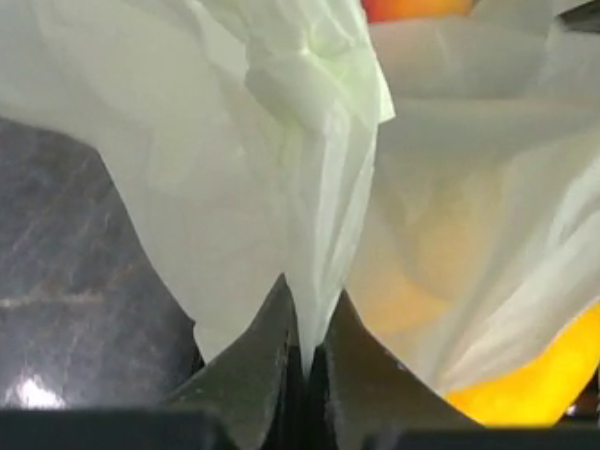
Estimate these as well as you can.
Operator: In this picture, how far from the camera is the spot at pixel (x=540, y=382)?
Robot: Roughly 32.5 centimeters from the viewpoint.
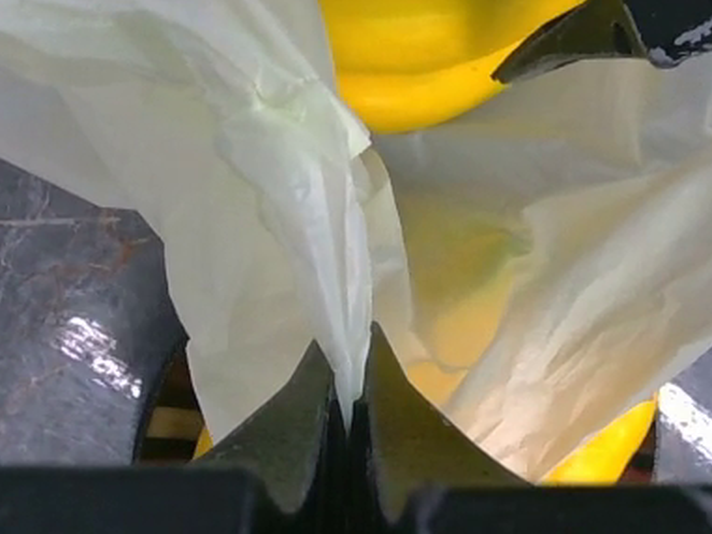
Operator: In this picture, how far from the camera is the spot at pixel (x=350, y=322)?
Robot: Roughly 11.5 centimeters from the viewpoint.
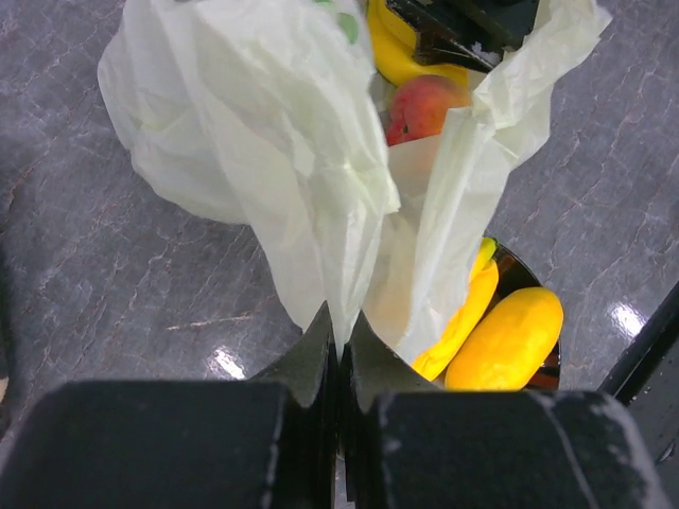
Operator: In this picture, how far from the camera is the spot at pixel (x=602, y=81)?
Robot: Roughly 42.0 centimeters from the viewpoint.
